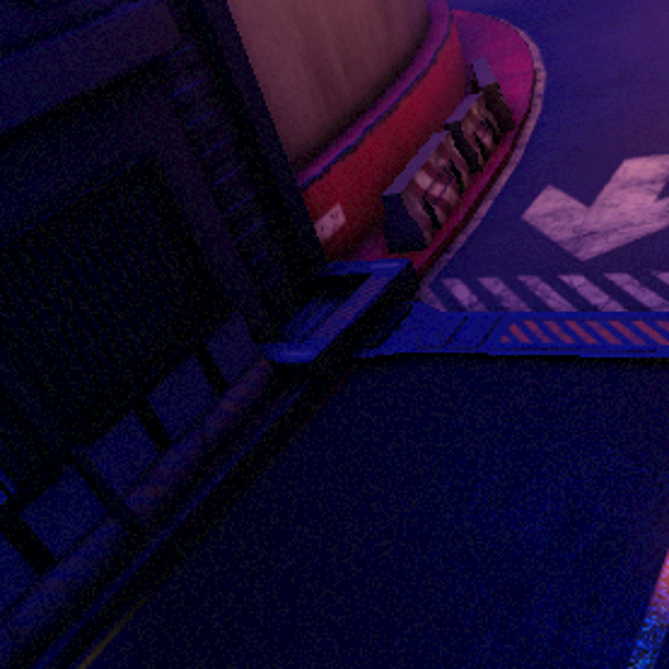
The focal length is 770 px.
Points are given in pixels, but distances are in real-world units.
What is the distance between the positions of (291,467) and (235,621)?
82.1 inches

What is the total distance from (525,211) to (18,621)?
888 cm

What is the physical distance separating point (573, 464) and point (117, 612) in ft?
14.5

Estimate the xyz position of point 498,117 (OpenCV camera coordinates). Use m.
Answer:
(3.16, -3.92, 15.16)

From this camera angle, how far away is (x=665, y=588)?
5.11 meters

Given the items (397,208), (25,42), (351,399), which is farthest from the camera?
(397,208)

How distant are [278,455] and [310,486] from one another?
0.83 meters

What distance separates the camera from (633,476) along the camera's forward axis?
621 centimetres

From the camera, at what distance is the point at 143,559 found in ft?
24.2

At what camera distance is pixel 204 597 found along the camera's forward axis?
6853mm

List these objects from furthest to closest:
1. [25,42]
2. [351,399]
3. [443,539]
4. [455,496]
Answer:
[351,399], [25,42], [455,496], [443,539]

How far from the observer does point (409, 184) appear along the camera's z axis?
460 inches

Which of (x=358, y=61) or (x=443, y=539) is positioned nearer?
(x=443, y=539)

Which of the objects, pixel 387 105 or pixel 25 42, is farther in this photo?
pixel 387 105

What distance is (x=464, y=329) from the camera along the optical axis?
367 inches

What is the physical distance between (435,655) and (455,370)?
156 inches

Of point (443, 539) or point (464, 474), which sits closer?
point (443, 539)

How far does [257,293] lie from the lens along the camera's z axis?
1035cm

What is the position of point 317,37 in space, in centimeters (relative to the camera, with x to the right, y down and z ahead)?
(-16, -452, 1339)

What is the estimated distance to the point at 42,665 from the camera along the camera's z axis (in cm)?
654

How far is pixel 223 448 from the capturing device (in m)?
8.64

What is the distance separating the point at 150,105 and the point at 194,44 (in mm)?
1411

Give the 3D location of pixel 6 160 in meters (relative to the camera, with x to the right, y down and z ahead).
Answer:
(-2.94, -1.48, 7.91)
